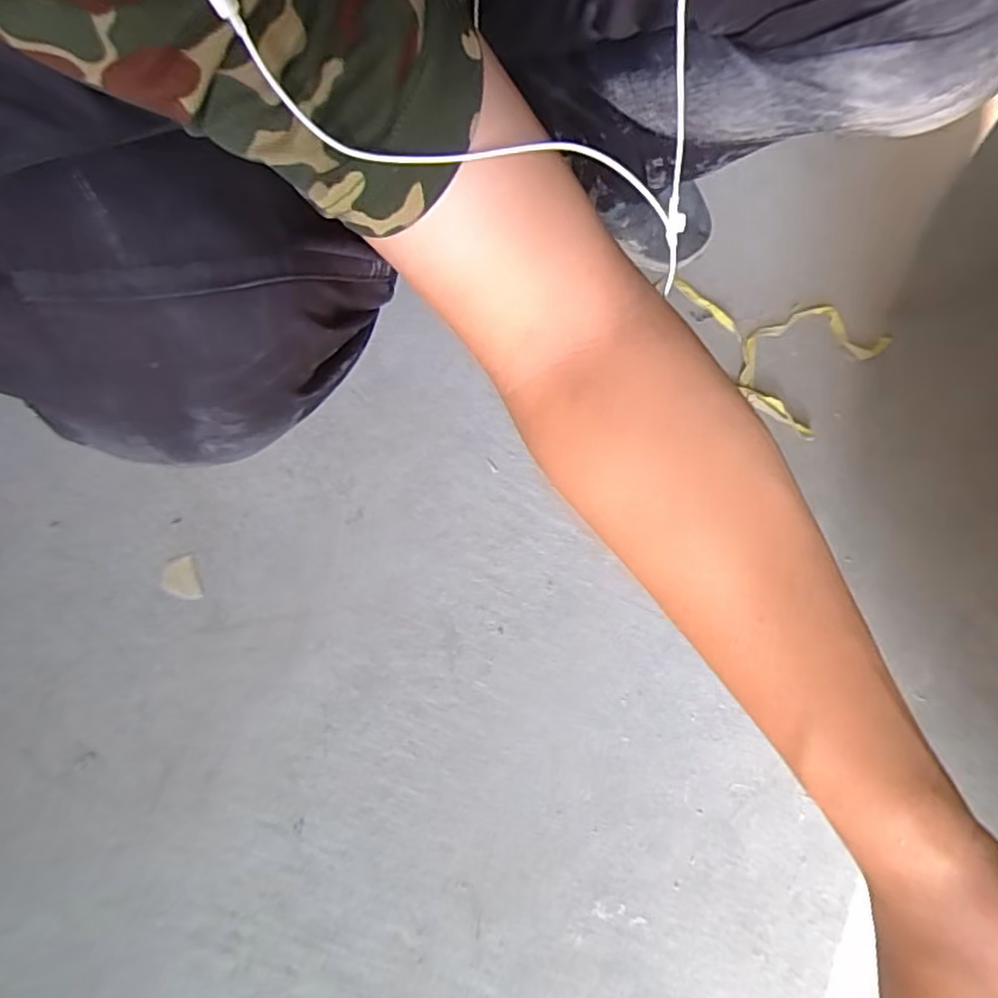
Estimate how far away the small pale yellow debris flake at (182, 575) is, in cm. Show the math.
Opposite edges: (184, 555), (184, 600)
Physical span ≈ 3.9 cm
Span in the image = 600 - 555 = 45 px
Focal length ≈ 620 px
Distance from the camera = focal length × physical span / span in the image = 620 × 3.9 / 45 = 53.7 cm
